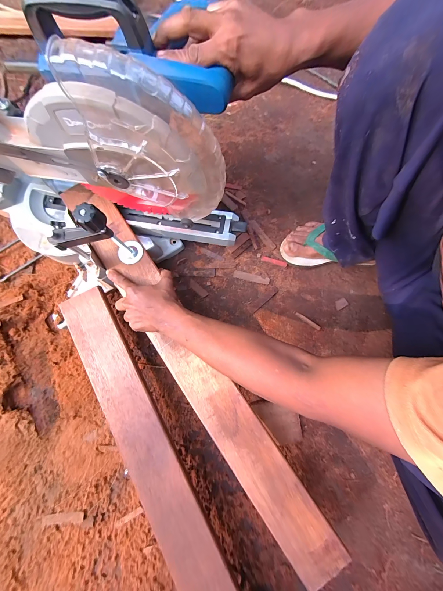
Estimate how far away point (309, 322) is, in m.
0.541
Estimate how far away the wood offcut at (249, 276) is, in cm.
57.2
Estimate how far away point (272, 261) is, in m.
0.572
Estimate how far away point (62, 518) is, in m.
0.462
